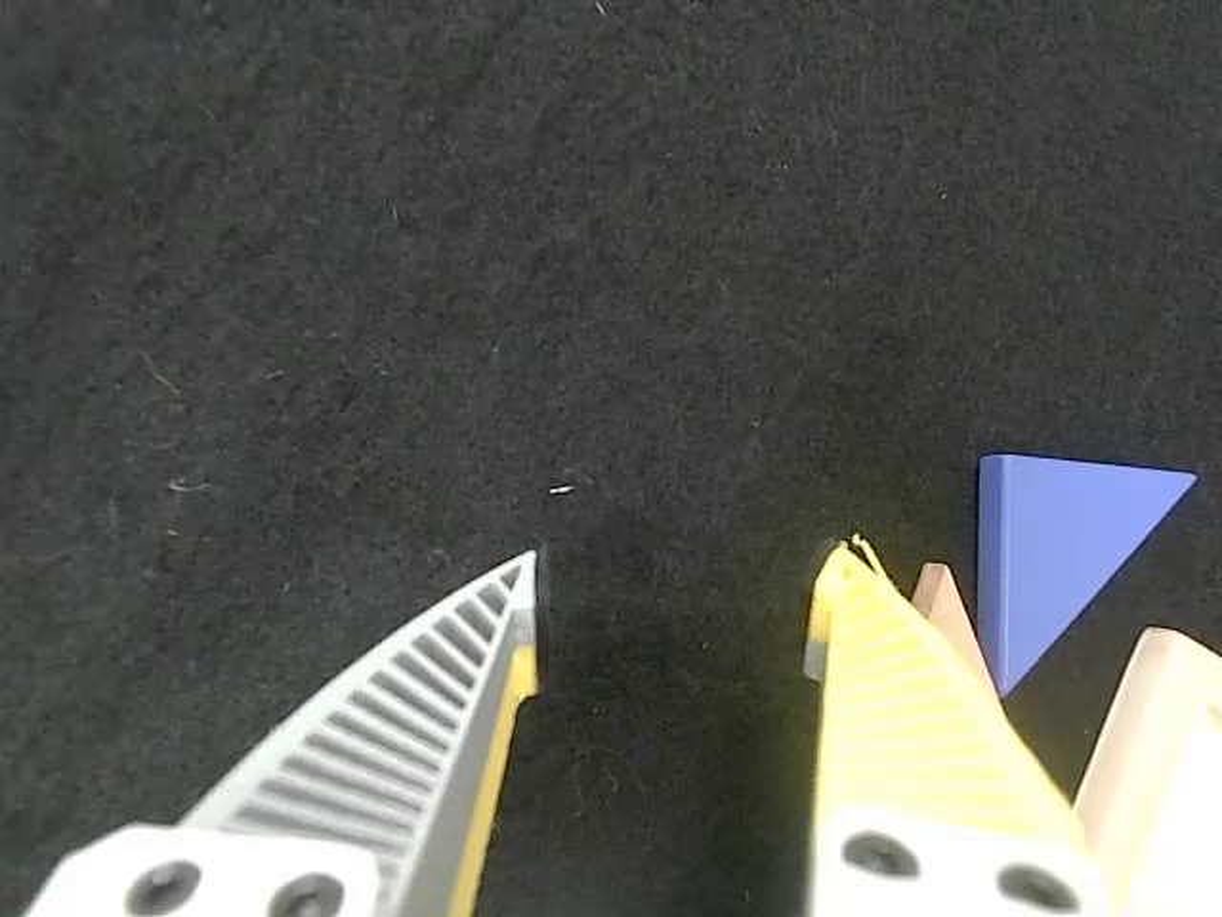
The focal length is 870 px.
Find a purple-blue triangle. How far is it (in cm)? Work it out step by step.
Pixel: (1060, 526)
Edges: (978, 480), (1103, 589)
Span in pixels = sqrt((1103 - 978)^2 + (589 - 480)^2) = 166 px
Physical span ≈ 3.3 cm
Depth = focal length * physical span / span in pixels = 870 * 3.3 / 166 = 17.3 cm
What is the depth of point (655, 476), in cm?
16.2
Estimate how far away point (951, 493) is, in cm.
17.5
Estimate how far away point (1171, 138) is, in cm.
19.5
